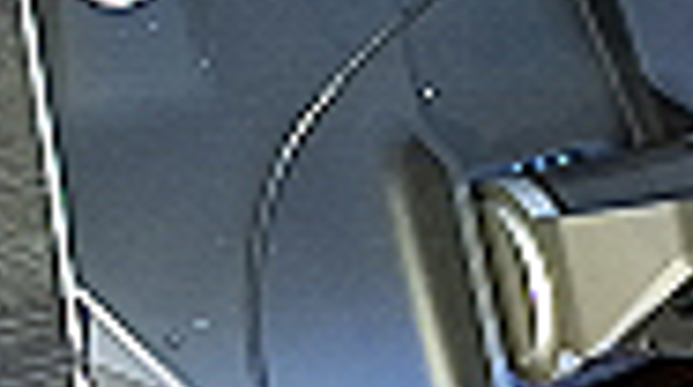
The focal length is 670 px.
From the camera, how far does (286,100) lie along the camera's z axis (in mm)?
439

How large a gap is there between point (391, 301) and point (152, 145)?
17.1cm

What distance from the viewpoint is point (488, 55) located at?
0.51m

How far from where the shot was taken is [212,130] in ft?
1.39

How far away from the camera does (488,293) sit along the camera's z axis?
1.292ft

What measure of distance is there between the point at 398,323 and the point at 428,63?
0.20 metres

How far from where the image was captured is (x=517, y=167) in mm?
484

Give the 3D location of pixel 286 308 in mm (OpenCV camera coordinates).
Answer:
(-34, 69, 410)

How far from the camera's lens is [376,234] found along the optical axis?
0.43 m

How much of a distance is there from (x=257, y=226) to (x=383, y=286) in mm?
86

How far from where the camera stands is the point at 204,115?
42.6 cm

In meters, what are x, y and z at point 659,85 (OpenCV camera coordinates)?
(0.250, -0.087, 0.504)

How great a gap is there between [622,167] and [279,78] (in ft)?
0.74

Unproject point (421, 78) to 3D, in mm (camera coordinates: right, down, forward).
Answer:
(56, -86, 493)

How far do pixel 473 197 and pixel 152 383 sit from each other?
0.21 metres

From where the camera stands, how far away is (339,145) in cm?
43.9

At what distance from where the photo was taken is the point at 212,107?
42.8 cm

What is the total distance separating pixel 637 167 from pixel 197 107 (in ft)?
0.90
